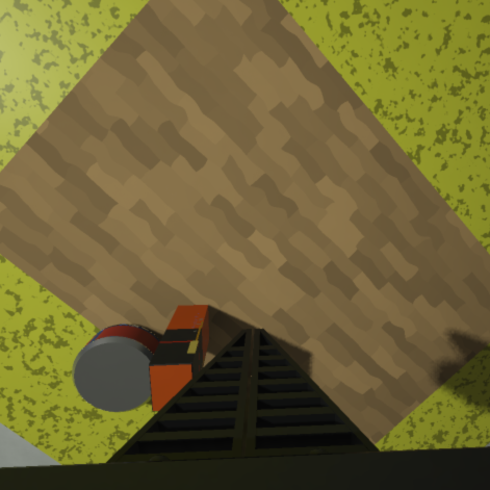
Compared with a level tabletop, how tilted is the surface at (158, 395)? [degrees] 0 deg
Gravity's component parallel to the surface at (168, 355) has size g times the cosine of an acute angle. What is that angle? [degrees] 0 deg
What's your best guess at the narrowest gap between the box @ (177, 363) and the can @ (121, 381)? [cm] 1.8 centimetres
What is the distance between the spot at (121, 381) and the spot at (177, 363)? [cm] 12.1 centimetres
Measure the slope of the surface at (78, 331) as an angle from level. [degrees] 0 deg
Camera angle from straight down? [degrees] 13 deg
